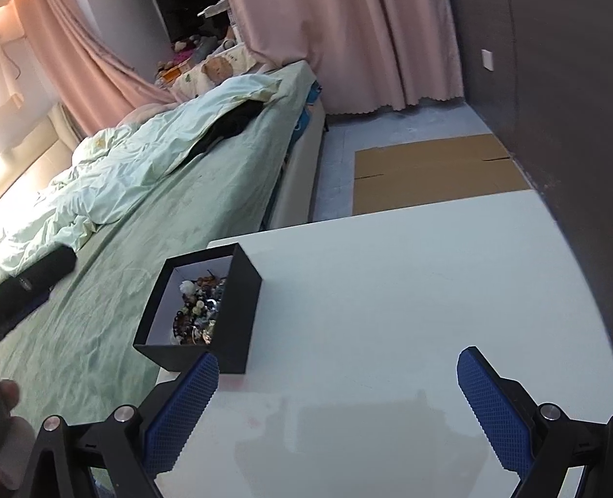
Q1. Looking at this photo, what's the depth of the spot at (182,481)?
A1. 0.198 meters

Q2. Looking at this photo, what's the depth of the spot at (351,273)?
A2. 0.302 meters

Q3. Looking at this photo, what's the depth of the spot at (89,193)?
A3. 0.733 meters

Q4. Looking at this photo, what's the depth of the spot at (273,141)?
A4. 0.781 meters

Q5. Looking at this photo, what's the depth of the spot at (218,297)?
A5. 0.301 meters

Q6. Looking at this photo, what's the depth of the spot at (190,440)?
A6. 0.227 meters

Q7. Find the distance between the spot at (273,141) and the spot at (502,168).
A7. 0.878 meters

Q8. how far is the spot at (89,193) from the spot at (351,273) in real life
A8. 0.861 meters

